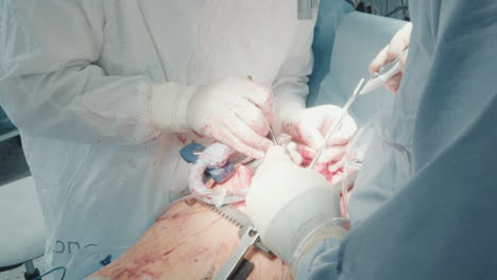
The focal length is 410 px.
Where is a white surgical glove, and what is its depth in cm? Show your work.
Pixel: (217, 112)
Opposite edges: (151, 101), (270, 121)
Size in the image = sqrt((270 - 151)**2 + (121 - 101)**2) = 121 px
Actual size ~ 20.4 cm
Distance from the camera = focal length * actual size / size in the image = 410 * 20.4 / 121 = 69.1 cm
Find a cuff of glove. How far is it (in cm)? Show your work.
Pixel: (170, 106)
Opposite edges: (167, 130), (172, 83)
Size in the image = sqrt((172 - 167)**2 + (130 - 83)**2) = 47 px
Actual size ~ 8.1 cm
Distance from the camera = focal length * actual size / size in the image = 410 * 8.1 / 47 = 70.7 cm
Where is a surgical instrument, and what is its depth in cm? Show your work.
Pixel: (337, 124)
Opposite edges: (309, 169), (363, 79)
Size in the image = sqrt((363 - 309)**2 + (169 - 79)**2) = 105 px
Actual size ~ 18.1 cm
Distance from the camera = focal length * actual size / size in the image = 410 * 18.1 / 105 = 70.7 cm
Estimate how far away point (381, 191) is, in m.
0.470
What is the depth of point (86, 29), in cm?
65.2
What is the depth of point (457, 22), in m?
0.329
